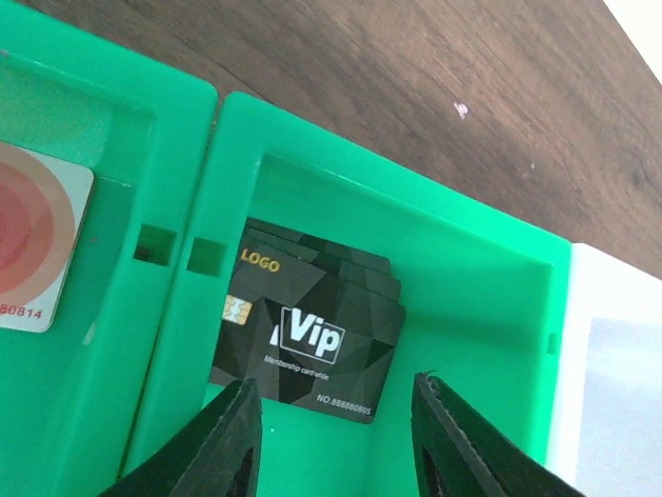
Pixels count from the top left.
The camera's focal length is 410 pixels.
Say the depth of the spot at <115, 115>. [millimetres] The depth is 85 mm.
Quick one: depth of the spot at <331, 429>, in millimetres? It's roughly 175 mm from the lens.
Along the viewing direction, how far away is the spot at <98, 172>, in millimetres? Estimated at 138 mm.
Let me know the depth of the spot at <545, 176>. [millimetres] Somewhere near 256 mm.
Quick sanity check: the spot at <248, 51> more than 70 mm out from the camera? Yep
